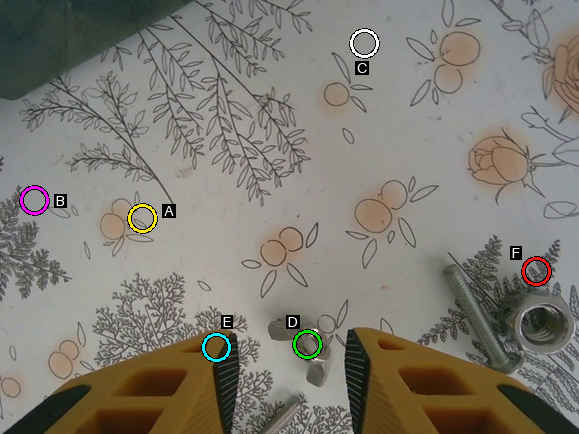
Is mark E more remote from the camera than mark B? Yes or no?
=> no
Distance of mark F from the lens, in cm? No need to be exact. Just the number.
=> 12
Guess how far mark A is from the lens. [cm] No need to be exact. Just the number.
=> 13
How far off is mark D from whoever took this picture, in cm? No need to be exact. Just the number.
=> 12
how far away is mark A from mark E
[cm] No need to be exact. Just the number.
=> 7
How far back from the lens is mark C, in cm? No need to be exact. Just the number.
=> 12
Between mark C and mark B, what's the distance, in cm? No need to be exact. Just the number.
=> 13
